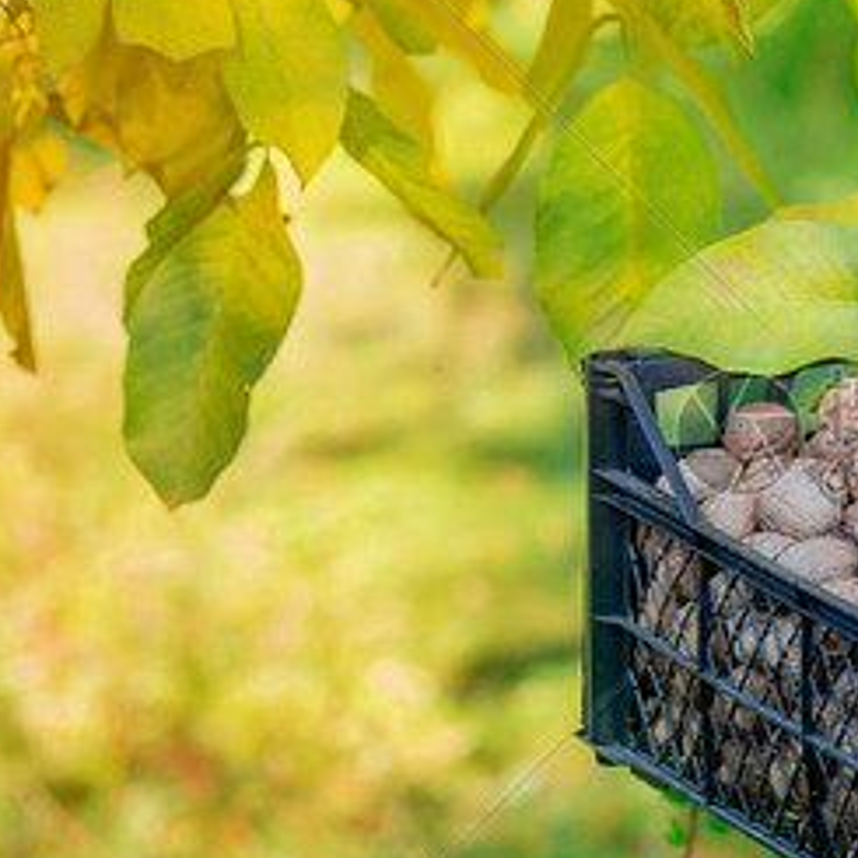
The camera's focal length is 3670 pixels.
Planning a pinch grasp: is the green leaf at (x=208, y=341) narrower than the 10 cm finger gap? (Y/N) Y.
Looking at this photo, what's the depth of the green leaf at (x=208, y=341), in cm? Around 151.4 cm.
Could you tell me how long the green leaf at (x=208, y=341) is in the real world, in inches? Around 5.5 in.
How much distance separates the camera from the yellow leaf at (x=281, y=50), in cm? Around 141.9 cm.
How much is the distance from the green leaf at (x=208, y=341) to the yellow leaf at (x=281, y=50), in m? Around 0.152 m.
